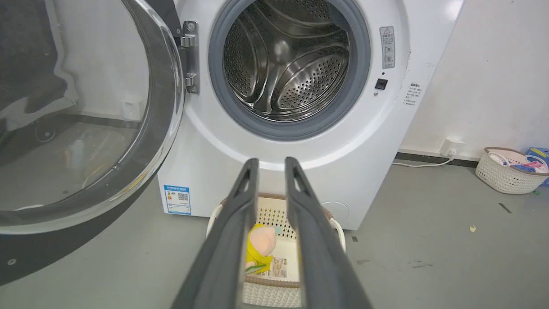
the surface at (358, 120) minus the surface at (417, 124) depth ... -0.567m
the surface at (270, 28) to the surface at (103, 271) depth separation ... 0.200m
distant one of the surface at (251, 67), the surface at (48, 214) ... The surface at (251, 67)
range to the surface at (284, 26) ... 0.728m
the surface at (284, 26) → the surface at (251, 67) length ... 0.177m
